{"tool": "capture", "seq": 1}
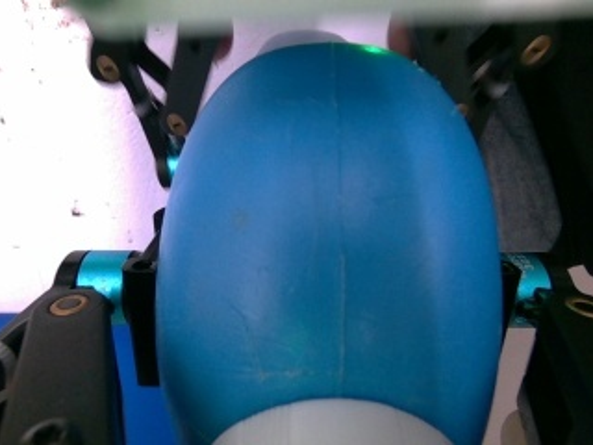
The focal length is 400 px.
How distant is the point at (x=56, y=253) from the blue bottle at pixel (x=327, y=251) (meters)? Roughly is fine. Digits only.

0.29

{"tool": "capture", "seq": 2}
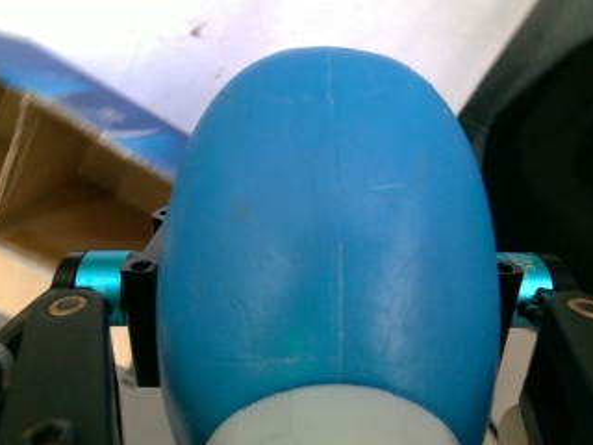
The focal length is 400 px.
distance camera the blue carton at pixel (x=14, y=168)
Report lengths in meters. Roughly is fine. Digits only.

0.24

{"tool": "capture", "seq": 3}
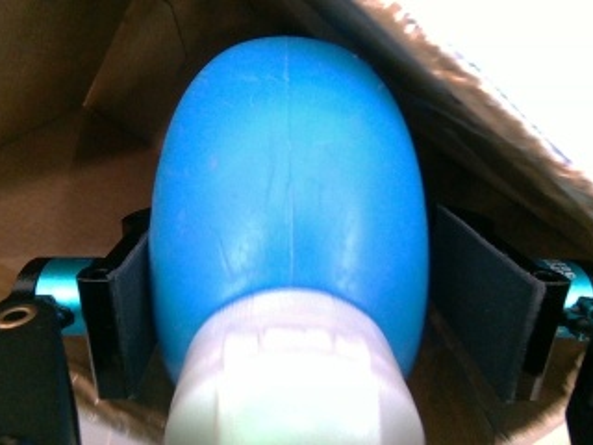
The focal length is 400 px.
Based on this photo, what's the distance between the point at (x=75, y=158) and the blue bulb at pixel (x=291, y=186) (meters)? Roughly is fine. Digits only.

0.13

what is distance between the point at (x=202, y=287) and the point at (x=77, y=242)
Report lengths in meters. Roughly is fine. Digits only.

0.07

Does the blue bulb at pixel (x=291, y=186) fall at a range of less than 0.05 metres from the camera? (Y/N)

N.

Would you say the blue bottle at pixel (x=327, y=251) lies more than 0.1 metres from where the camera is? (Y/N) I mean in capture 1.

N.

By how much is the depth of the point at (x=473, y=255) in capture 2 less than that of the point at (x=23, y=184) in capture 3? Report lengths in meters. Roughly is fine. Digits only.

0.05

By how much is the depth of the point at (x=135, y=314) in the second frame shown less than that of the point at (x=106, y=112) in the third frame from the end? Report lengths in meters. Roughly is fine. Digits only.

0.17

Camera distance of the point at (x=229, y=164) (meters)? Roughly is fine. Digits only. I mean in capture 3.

0.07

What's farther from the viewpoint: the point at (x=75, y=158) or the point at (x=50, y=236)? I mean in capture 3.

point at (x=75, y=158)

